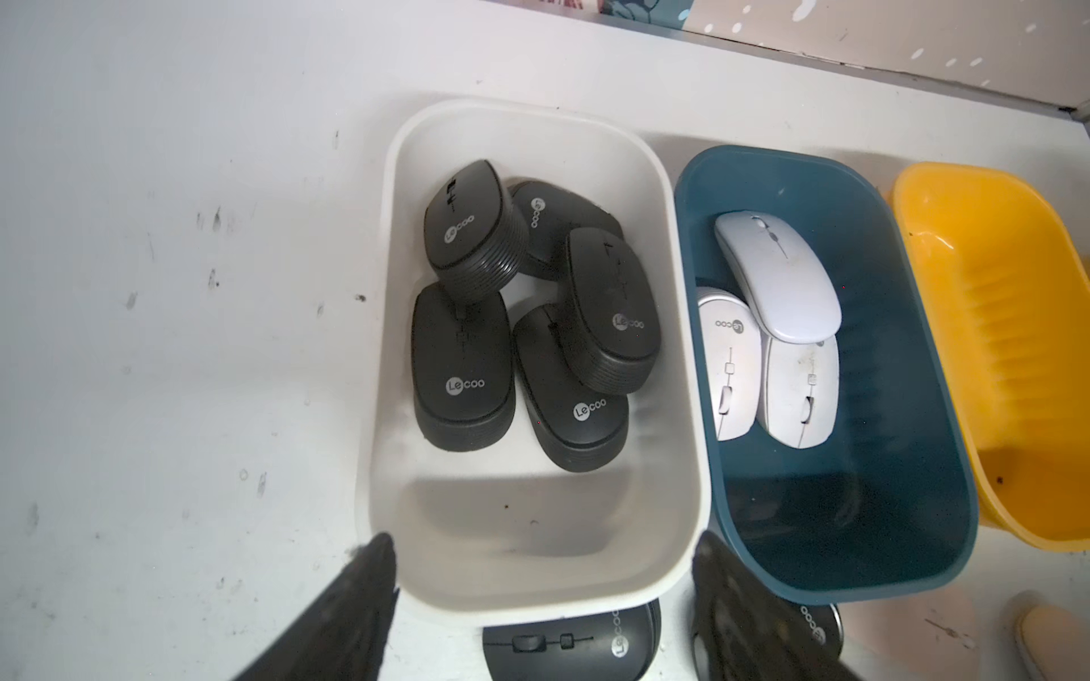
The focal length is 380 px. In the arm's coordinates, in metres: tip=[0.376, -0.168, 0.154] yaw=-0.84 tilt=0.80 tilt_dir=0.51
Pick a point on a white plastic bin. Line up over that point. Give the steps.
White plastic bin: at (530, 530)
Spot straight below the gripper: (490, 499)
Gap right in the image: about 0.024 m
Gap up in the image: about -0.016 m
Image right, in the arm's axes = (cos(yaw), sin(yaw)) = (cos(-0.84), sin(-0.84)) = (0.667, -0.745)
Image up, in the arm's axes = (-sin(yaw), cos(yaw)) = (0.745, 0.667)
Move = gap right * image right + gap up * image up = 0.024 * (0.667, -0.745) + (-0.016) * (0.745, 0.667) = (0.004, -0.029) m
New position = tip + move = (0.376, -0.168) + (0.004, -0.029) = (0.380, -0.197) m
Length of the move = sqrt(0.004^2 + (-0.029)^2) = 0.029 m
Lined up before moving (within 0.02 m)? 0.029 >= 0.02, so no
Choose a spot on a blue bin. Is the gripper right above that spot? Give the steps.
Blue bin: at (855, 518)
Spot straight below the gripper: (490, 499)
Gap right in the image: about 0.242 m
Gap up in the image: about -0.016 m
Image right, in the arm's axes = (cos(yaw), sin(yaw)) = (cos(-0.84), sin(-0.84)) = (0.667, -0.745)
Image up, in the arm's axes = (-sin(yaw), cos(yaw)) = (0.745, 0.667)
Move = gap right * image right + gap up * image up = 0.242 * (0.667, -0.745) + (-0.016) * (0.745, 0.667) = (0.149, -0.191) m
New position = tip + move = (0.376, -0.168) + (0.149, -0.191) = (0.525, -0.359) m
Length of the move = sqrt(0.149^2 + (-0.191)^2) = 0.242 m
Lined up (within 0.02 m)? 0.242 >= 0.02, so no
